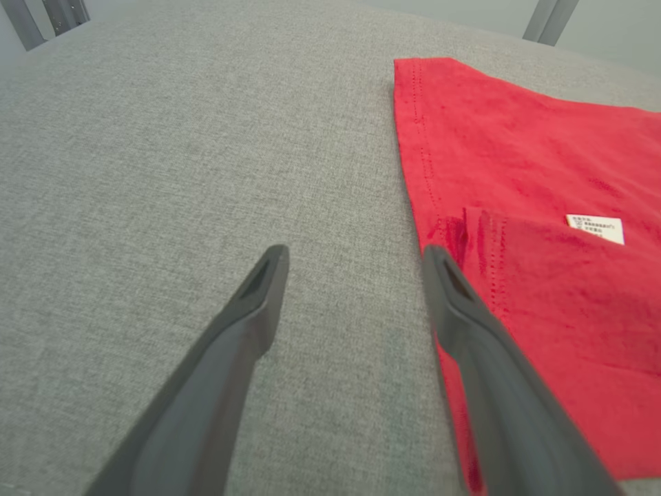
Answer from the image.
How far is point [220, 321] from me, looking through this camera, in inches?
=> 3 inches
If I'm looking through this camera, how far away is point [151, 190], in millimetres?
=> 160 millimetres
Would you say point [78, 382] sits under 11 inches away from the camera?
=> yes
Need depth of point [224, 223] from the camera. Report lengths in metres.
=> 0.15 metres
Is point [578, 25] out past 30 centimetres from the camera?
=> yes
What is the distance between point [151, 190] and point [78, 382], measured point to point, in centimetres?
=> 8 centimetres
